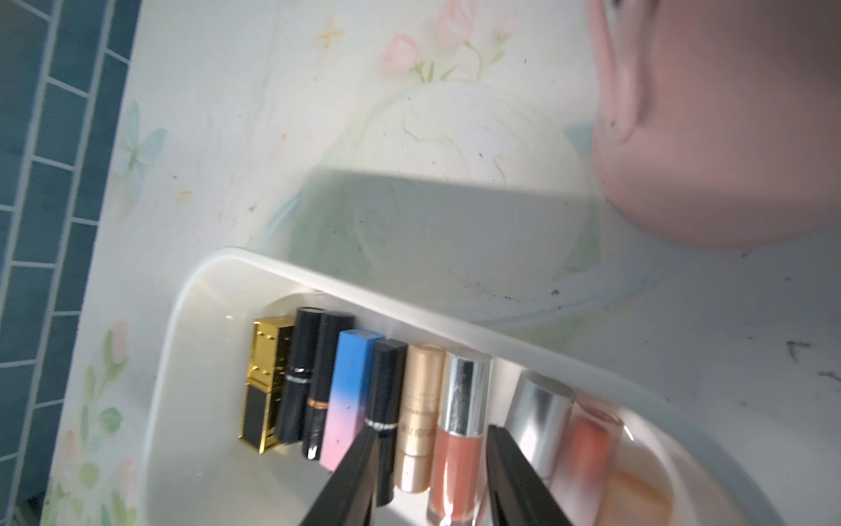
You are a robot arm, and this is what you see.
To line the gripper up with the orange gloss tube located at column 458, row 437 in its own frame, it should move 15 mm to the right and 35 mm down.
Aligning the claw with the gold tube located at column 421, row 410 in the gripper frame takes 2 mm to the left and 33 mm down.
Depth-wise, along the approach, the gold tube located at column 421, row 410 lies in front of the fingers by 38 mm.
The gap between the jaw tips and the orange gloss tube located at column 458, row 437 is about 46 mm.
